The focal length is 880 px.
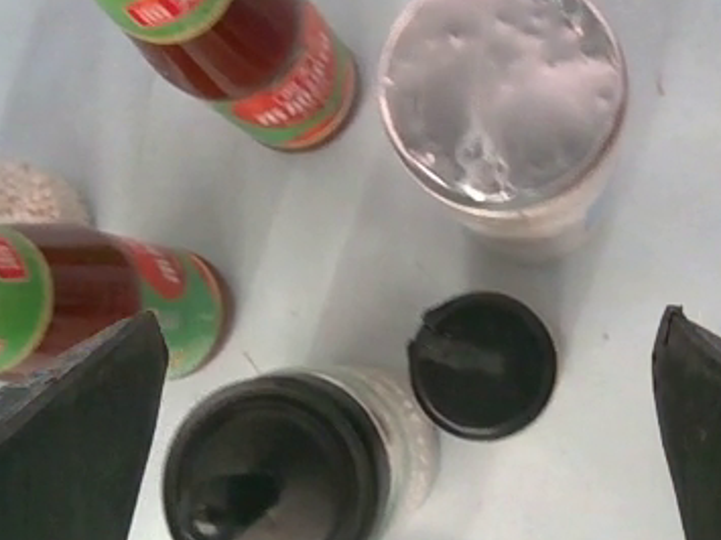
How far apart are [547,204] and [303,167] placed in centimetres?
17.5

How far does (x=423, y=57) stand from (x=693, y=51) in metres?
0.18

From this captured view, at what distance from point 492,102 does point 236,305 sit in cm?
19.4

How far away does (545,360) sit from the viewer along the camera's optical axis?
235 millimetres

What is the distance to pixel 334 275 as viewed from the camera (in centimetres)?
35.9

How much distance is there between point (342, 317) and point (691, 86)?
0.542ft

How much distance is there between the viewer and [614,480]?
0.33 m

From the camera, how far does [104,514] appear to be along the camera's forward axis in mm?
124

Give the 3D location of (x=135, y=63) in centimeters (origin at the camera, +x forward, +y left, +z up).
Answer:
(38.8, 9.8, 9.1)

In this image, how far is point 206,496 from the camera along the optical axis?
0.23 metres

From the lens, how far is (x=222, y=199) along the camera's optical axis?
0.37m

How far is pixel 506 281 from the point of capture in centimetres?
34.2

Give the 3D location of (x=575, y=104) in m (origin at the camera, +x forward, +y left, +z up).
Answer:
(0.194, -0.049, 0.037)

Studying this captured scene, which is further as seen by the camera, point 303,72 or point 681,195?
point 681,195

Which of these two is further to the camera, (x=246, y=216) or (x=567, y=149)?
(x=246, y=216)

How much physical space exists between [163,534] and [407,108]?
23.6 cm

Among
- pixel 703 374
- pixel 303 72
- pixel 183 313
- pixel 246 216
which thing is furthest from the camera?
pixel 246 216

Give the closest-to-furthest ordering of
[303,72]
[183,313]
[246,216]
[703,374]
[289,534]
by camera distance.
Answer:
[703,374] → [289,534] → [303,72] → [183,313] → [246,216]

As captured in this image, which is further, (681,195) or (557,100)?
(681,195)

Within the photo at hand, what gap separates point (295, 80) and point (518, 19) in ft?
0.36

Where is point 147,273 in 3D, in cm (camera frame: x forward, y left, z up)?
(29.8, 7.1, -0.1)

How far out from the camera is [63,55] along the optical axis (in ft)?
1.30

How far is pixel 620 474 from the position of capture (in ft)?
1.07
